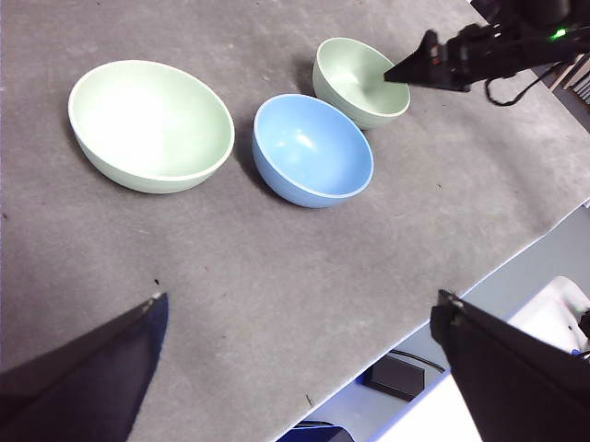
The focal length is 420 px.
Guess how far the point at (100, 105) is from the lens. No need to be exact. It's about 378 mm away.
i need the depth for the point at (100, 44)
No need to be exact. Estimated at 461 mm.
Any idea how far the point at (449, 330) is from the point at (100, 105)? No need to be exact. Best guess: 366 mm.
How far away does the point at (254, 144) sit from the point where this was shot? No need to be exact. The point at (254, 144) sits about 415 mm away.
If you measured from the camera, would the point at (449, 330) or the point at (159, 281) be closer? It's the point at (449, 330).
